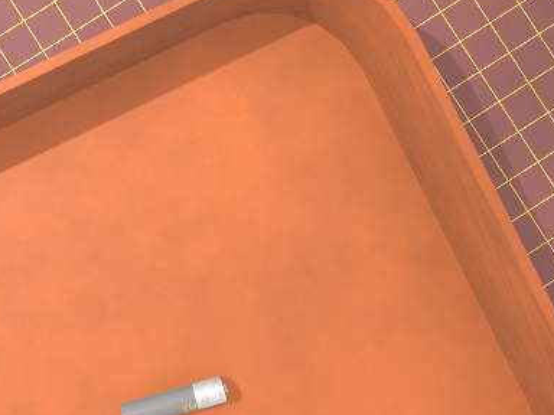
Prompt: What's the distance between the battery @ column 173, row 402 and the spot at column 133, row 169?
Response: Close to 100 millimetres.

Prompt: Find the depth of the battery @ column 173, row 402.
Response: About 215 millimetres from the camera.

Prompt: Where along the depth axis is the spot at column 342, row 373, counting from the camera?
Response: That's 243 millimetres.

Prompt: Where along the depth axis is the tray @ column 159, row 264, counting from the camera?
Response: The camera is 225 millimetres from the tray @ column 159, row 264.

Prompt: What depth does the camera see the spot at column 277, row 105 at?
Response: Approximately 240 millimetres.

